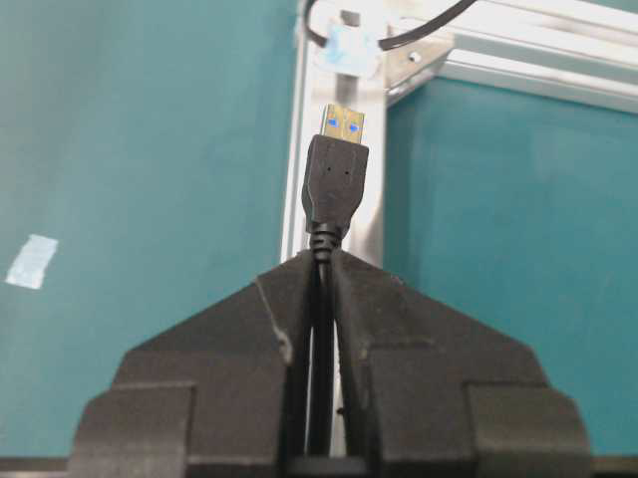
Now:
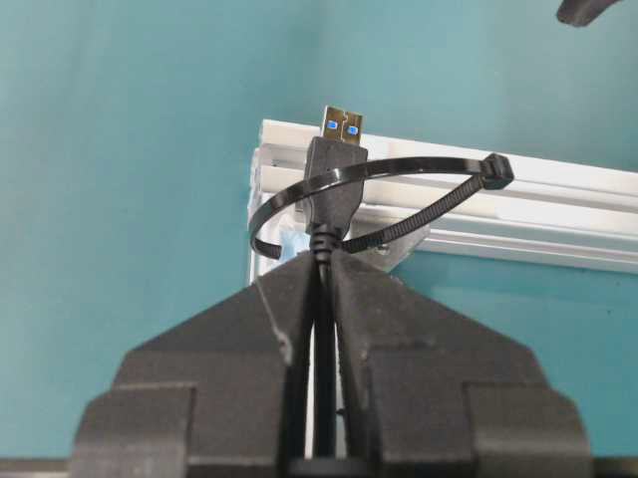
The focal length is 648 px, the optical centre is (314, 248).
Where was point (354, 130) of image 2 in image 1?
moved
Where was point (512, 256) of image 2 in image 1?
[522, 86]
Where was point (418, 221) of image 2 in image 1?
[441, 18]
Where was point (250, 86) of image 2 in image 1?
out of view
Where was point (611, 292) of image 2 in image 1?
[609, 126]
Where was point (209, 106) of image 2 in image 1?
out of view
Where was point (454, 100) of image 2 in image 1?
out of view
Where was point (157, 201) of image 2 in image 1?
[216, 19]
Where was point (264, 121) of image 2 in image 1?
out of view
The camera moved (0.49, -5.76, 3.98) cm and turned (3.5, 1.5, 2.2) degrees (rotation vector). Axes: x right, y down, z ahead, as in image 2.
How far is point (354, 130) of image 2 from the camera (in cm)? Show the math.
In image 1: it moved, so can't triangulate
Depth by eye ≈ 17.3 cm
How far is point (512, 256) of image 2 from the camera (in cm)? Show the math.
In image 1: (522, 86)
Lens distortion: small
With the camera's turn undone = (522, 86) rotated by (-3.5, -1.5, -2.2) degrees = (495, 121)
Disparity in y = 121 - 256 = -135 px
Pixels from centre = 121 - 248 = -127 px
Depth = (focal length * move down - pixels from centre * move ahead) / disparity = (648 * (-5.76) - (-127) * 3.98) / (-135) = (-3732.48 - (-505.46)) / (-135) = -3227.02 / (-135) = 23.9 cm
